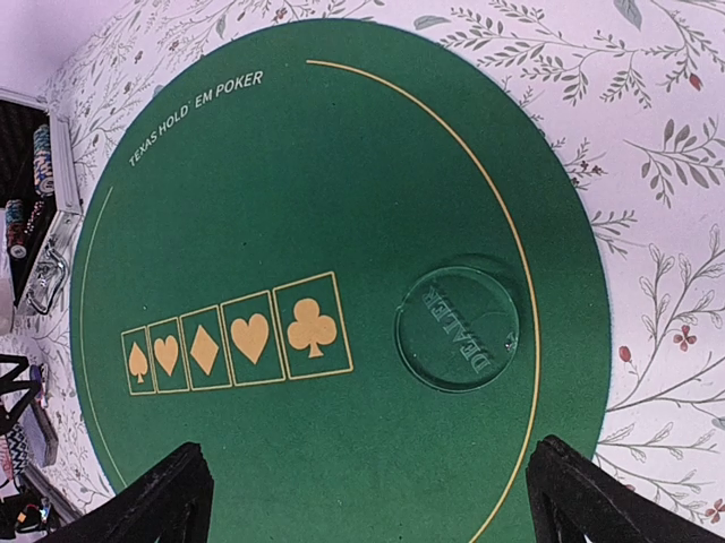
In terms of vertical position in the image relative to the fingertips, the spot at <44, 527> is further down.
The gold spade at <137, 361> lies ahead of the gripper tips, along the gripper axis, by 16 cm.
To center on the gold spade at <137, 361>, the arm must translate left.
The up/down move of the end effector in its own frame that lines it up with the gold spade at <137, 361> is 10 cm down.
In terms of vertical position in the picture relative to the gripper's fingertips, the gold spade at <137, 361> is further up.
